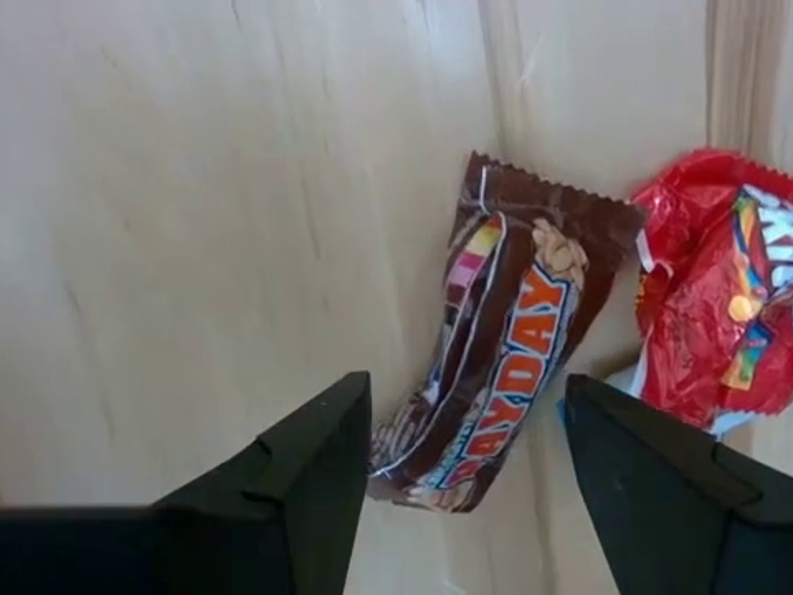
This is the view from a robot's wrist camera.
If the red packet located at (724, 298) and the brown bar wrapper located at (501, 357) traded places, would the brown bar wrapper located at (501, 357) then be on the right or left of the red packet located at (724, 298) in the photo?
right
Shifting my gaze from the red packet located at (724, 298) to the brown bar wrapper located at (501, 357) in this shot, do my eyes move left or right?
left
